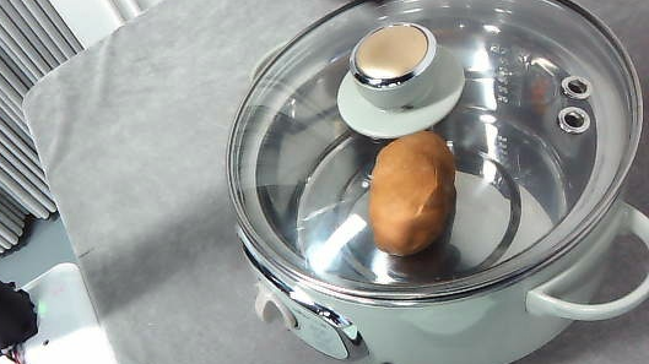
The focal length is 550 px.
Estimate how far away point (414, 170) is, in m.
0.365
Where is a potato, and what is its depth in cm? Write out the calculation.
Pixel: (412, 178)
Opposite edges: (369, 193), (454, 193)
Apparent span = 454 - 369 = 85 px
True span ≈ 5.6 cm
Distance = focal length × true span / apparent span = 550 × 5.6 / 85 = 36.2 cm
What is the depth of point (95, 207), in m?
0.597
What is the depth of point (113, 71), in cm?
71.1
